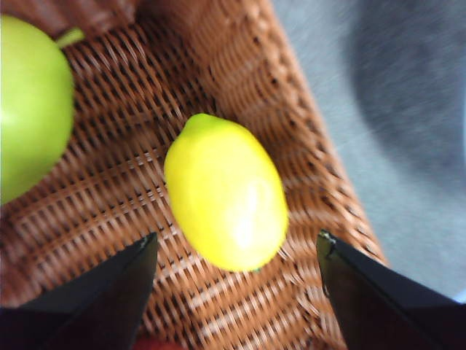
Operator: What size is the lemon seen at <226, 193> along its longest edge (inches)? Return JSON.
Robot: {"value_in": 3.1}
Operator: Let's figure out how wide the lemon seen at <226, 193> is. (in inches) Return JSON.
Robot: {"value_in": 2.2}
